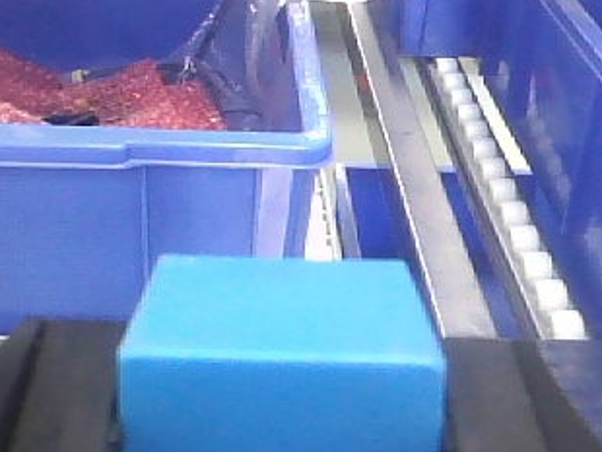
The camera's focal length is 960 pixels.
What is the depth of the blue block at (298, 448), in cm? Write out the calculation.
Actual span ~ 3.2 cm
Edge pixels: (127, 445), (437, 451)
Apparent span = sqrt((437 - 127)**2 + (451 - 445)**2) = 310 px
Distance from the camera = focal length * actual span / apparent span = 960 * 3.2 / 310 = 9.9 cm
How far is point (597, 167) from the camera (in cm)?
69.9
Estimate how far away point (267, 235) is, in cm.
58.7
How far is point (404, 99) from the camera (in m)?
0.911
